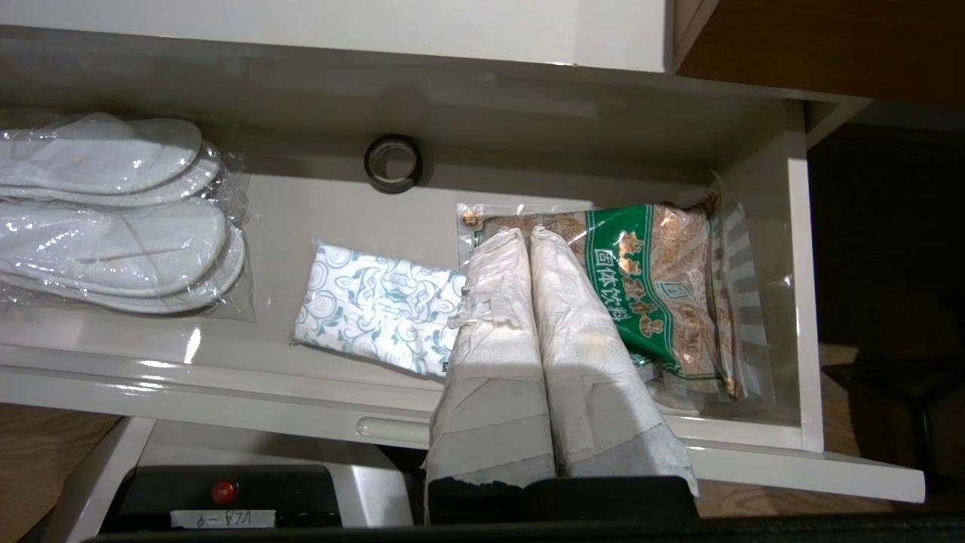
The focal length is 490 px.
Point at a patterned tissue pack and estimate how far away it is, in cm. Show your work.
Pixel: (378, 302)
Endpoints: (307, 288), (449, 326)
Span in the image = sqrt((449 - 307)^2 + (326 - 288)^2) = 147 px
True span ≈ 14.8 cm
Depth = focal length * true span / span in the image = 490 * 14.8 / 147 = 49.3 cm
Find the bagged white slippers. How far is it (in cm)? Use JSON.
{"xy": [114, 225], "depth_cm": 49.5}
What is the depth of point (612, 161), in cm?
53.8
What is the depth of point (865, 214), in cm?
95.1
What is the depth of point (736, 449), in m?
0.285
